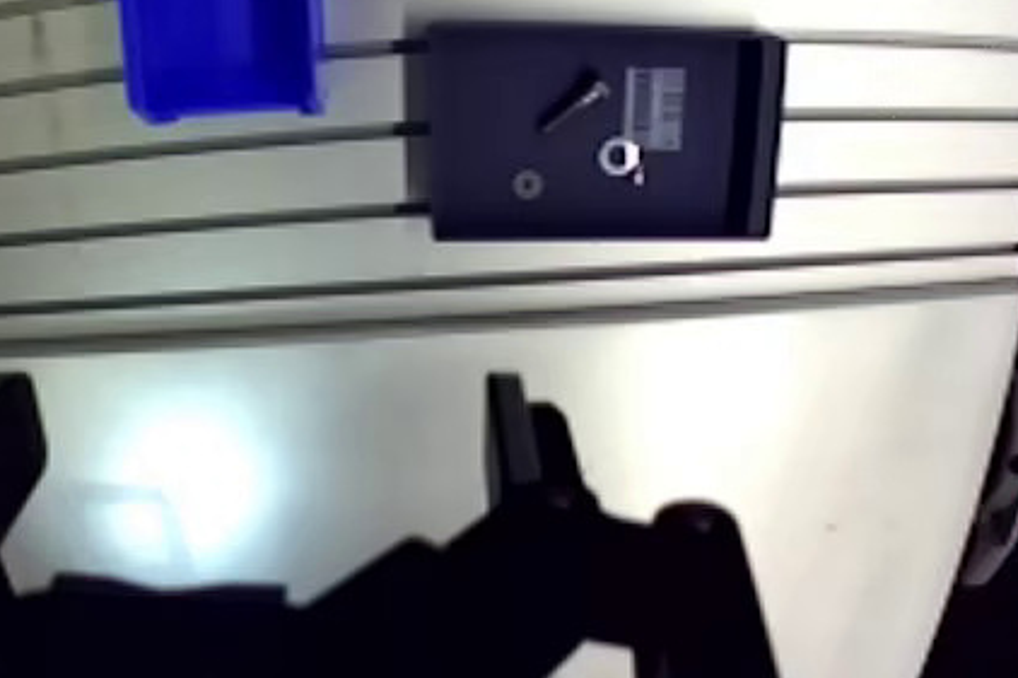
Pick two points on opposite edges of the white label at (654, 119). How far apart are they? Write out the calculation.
True span ≈ 5.0 cm
Edges: (654, 68), (654, 150)
Span in pixels = 150 - 68 = 82 px
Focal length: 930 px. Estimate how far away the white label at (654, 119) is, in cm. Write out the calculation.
Distance from the camera = focal length * true span / span in pixels = 930 * 5.0 / 82 = 56.7 cm
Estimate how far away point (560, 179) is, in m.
0.55
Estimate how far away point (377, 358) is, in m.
0.59
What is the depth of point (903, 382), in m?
0.61
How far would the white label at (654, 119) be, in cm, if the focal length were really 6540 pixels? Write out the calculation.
Distance from the camera = focal length * true span / span in pixels = 6540 * 5.0 / 82 = 398.8 cm
